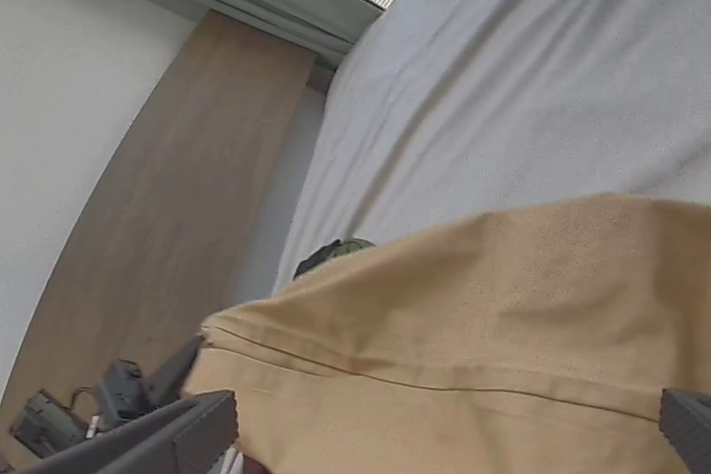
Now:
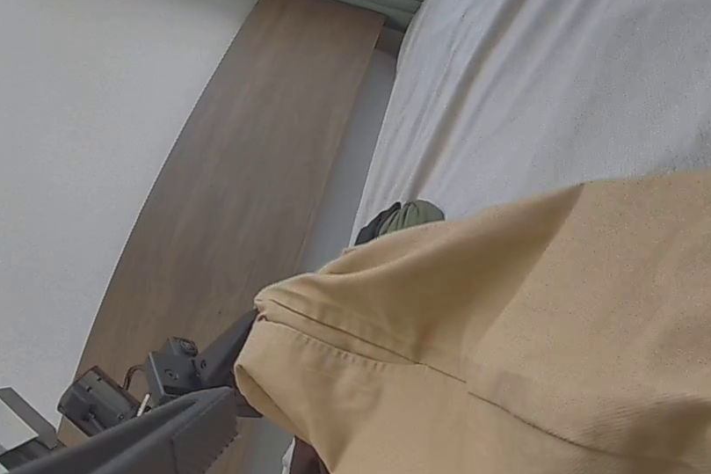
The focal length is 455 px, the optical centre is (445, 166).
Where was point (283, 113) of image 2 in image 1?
[215, 142]
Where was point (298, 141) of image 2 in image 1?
[228, 171]
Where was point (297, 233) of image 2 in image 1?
[226, 262]
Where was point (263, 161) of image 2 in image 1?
[194, 189]
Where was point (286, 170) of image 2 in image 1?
[217, 199]
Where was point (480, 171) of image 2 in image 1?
[419, 218]
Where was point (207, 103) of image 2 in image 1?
[141, 127]
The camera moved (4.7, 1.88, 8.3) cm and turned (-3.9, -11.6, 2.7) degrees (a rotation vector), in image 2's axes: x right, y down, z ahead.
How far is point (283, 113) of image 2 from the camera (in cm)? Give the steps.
Same point in image 1: (215, 142)
Lens distortion: too large to triangulate
Depth: about 117.2 cm
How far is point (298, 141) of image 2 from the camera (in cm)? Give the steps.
Same point in image 1: (228, 171)
Lens distortion: too large to triangulate
Depth: about 115.3 cm
